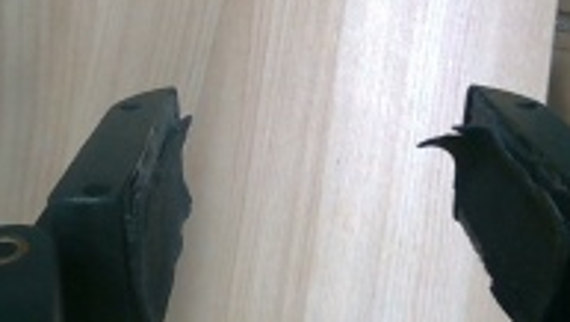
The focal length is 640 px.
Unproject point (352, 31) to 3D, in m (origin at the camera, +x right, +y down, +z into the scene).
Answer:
(0.025, -0.048, 0.239)

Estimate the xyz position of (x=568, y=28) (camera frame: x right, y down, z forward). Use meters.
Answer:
(0.114, -0.053, 0.257)

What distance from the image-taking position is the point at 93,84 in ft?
0.750

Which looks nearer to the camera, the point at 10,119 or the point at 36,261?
the point at 36,261

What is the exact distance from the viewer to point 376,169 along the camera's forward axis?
0.239 meters

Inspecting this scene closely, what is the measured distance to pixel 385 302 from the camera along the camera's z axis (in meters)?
0.239

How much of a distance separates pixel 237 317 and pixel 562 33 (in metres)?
0.170

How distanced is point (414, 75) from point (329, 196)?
0.183 feet

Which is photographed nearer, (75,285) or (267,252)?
(75,285)

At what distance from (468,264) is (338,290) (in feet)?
0.165

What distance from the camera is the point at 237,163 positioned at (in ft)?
0.767

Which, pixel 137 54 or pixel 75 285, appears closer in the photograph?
pixel 75 285

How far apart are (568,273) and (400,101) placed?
0.540ft

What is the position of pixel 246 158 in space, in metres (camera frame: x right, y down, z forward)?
(-0.014, -0.001, 0.234)

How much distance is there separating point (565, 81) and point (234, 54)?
5.15 inches

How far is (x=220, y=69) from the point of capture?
23.3 centimetres

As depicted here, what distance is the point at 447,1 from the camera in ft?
0.796

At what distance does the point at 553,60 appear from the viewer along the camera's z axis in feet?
0.837

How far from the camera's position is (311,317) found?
0.236 metres

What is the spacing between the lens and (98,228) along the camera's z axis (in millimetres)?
78

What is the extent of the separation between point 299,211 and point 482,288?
0.076 metres
